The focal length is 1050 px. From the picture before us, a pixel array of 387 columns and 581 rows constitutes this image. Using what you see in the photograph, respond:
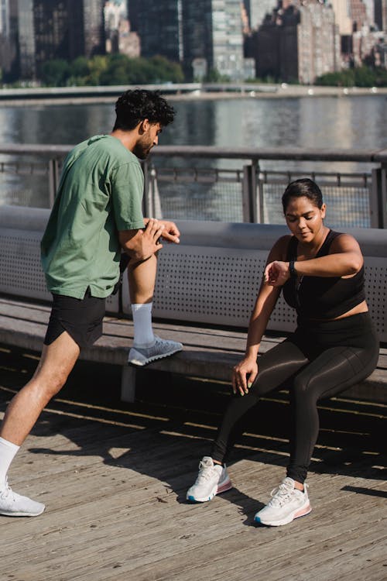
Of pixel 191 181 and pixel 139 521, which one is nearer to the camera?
pixel 139 521

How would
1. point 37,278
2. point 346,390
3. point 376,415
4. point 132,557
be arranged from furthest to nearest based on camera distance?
point 37,278 → point 376,415 → point 346,390 → point 132,557

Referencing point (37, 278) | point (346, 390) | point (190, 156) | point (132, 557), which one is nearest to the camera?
point (132, 557)

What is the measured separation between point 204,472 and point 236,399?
0.31 m

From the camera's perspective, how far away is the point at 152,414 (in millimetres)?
5141

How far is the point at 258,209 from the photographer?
8.85 metres

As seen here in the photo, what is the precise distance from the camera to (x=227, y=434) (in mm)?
4043

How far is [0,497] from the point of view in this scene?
3863 mm

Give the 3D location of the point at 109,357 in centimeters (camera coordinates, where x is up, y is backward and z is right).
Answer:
(-31, -489, -39)

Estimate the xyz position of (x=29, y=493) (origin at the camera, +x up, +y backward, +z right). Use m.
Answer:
(-0.79, -4.11, -0.64)

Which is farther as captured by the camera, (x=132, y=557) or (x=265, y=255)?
(x=265, y=255)

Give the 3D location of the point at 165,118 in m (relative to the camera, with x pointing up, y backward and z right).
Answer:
(0.67, -4.13, -0.11)

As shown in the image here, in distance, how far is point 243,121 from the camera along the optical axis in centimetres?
7769

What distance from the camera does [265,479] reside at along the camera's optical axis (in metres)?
4.20

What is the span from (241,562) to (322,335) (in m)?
1.09

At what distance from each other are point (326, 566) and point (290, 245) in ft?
4.63

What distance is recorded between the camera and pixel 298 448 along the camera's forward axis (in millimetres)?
3828

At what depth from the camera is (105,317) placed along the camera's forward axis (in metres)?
5.73

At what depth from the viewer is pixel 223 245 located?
5.33 meters

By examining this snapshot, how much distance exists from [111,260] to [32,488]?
96 centimetres

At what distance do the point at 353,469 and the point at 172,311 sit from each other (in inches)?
61.9

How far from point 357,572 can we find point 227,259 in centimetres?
228

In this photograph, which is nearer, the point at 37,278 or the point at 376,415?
the point at 376,415
